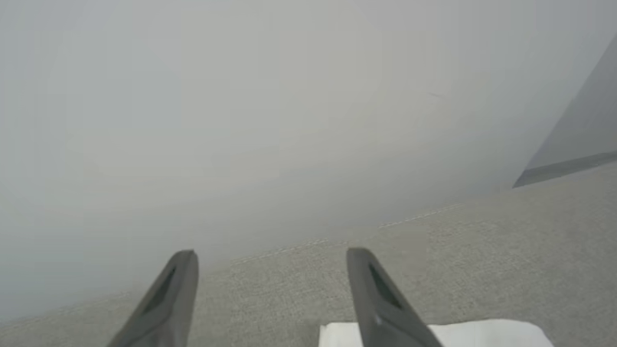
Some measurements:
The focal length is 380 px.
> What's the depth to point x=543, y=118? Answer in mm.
Around 555 mm.
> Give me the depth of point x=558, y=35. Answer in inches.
Somewhere near 17.9 in.
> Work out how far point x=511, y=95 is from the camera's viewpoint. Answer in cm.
The depth is 49.2 cm.
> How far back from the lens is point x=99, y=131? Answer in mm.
Close to 309 mm.
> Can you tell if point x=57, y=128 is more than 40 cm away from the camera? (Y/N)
N.
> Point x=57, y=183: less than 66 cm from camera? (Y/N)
Y.
